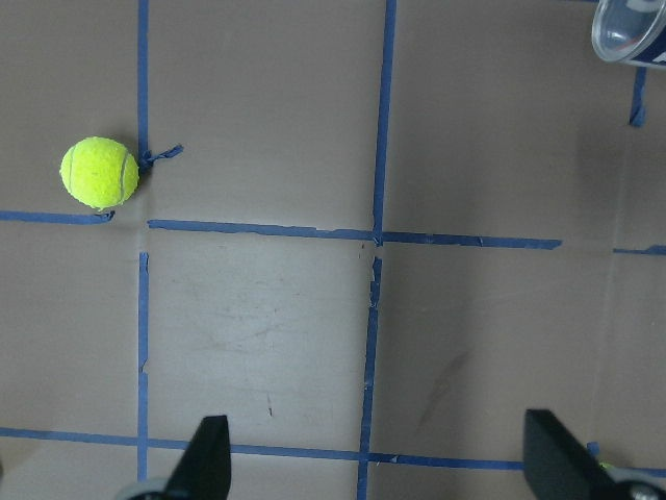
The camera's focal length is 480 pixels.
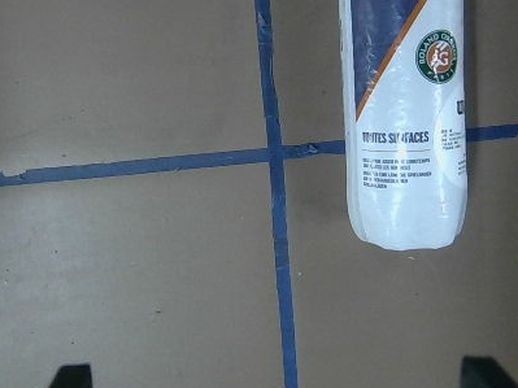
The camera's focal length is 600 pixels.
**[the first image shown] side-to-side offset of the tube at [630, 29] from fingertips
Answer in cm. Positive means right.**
+23.2

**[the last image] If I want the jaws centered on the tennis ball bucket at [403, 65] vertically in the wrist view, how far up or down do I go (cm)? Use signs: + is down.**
-9.4

